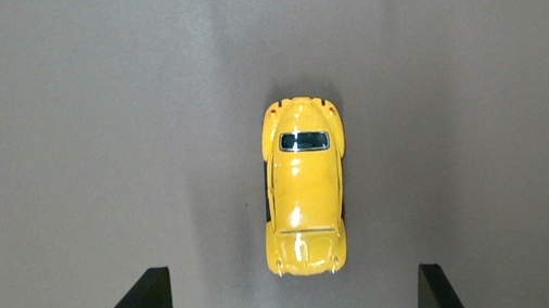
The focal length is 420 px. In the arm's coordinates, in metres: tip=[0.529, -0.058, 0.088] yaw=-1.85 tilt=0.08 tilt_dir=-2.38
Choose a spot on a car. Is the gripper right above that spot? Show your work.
Car: pixel (303, 201)
Spot straight below the gripper: (294, 213)
Gap right in the image ≈ 0.004 m
Gap up in the image ≈ 0.007 m
Image right, in the arm's axes = (cos(yaw), sin(yaw)) = (cos(-1.85), sin(-1.85)) = (-0.276, -0.961)
Image up, in the arm's axes = (-sin(yaw), cos(yaw)) = (0.961, -0.276)
Move = gap right * image right + gap up * image up = 0.004 * (-0.276, -0.961) + 0.007 * (0.961, -0.276) = (0.006, -0.006) m
Goal = tip + move = (0.529, -0.058) + (0.006, -0.006) = (0.535, -0.064) m
Distance to move = sqrt(0.006^2 + (-0.006)^2) = 0.008 m
Lined up (within 0.02 m)? 0.008 < 0.02, so yes
